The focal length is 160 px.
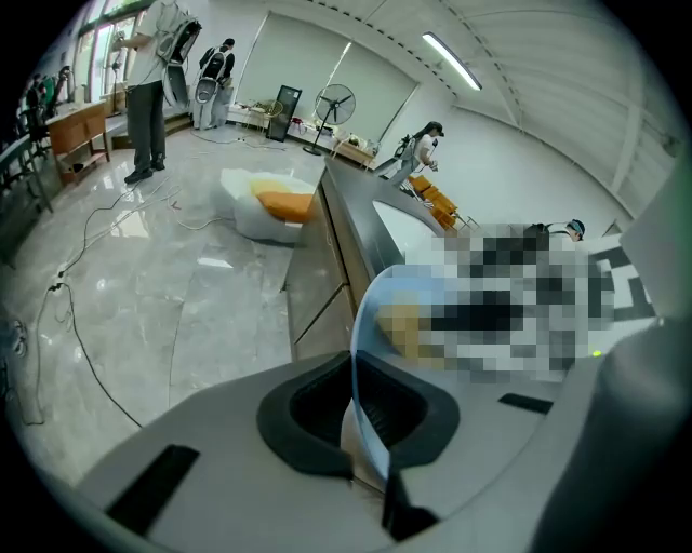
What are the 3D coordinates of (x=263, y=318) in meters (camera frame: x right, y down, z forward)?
(-0.413, 0.227, 0.734)

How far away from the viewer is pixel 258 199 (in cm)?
76.0

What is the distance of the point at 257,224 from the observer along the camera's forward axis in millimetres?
822

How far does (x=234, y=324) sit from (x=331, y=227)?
67.4cm

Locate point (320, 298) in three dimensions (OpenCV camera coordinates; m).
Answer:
(-0.061, 0.061, 0.370)

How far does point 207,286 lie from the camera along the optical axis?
0.674 metres

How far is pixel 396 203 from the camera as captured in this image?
0.457 meters

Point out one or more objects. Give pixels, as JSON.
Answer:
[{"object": "plate", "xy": [372, 323]}]

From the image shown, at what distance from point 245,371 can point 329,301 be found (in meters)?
0.585

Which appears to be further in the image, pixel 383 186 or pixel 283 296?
pixel 283 296

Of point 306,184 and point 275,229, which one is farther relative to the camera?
point 306,184

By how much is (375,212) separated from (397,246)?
99 millimetres

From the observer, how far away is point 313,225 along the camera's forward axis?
1.525 feet

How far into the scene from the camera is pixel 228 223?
37.67 inches

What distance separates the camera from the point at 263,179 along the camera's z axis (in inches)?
42.14

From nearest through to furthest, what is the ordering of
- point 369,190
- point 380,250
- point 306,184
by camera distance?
point 380,250 → point 369,190 → point 306,184

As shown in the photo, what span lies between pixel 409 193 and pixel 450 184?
943 millimetres

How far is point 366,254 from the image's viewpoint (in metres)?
0.219
